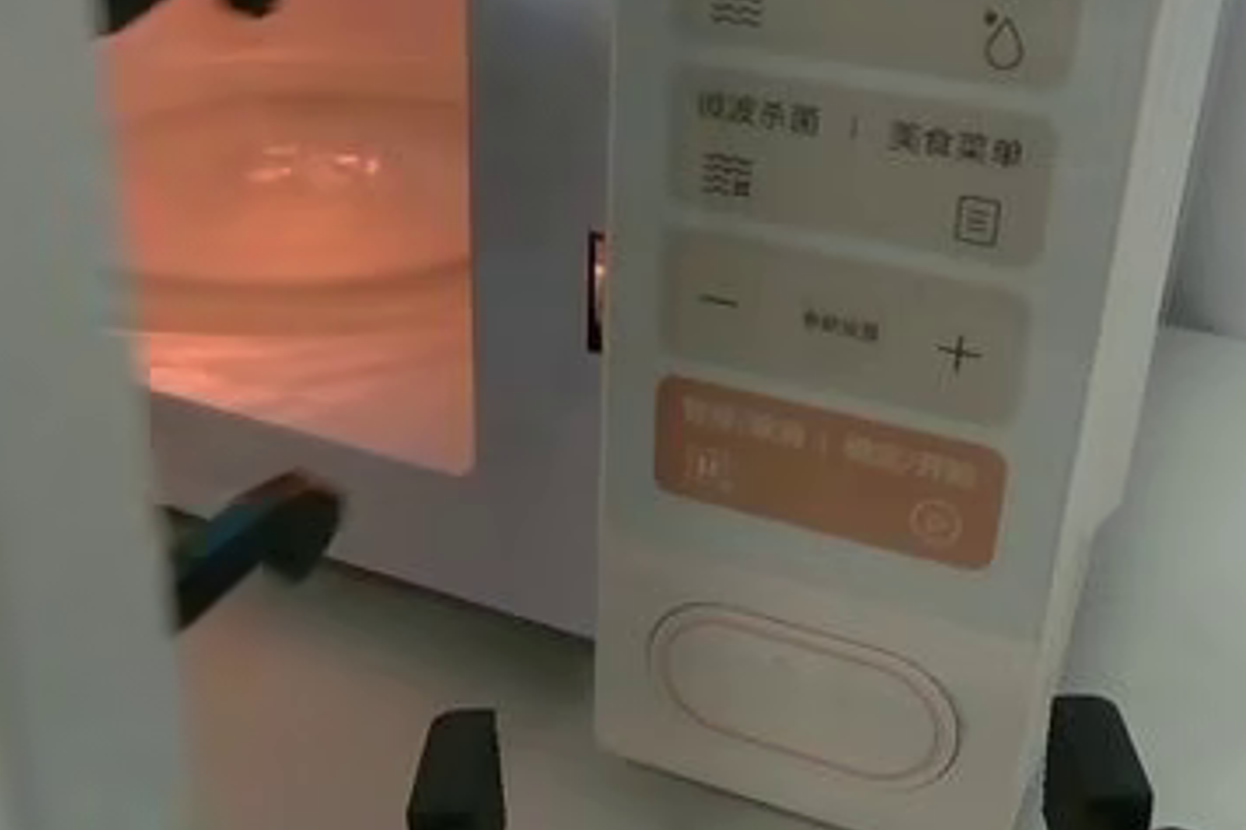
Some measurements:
The scene depth at the button at <775, 684> is 0.245 metres.
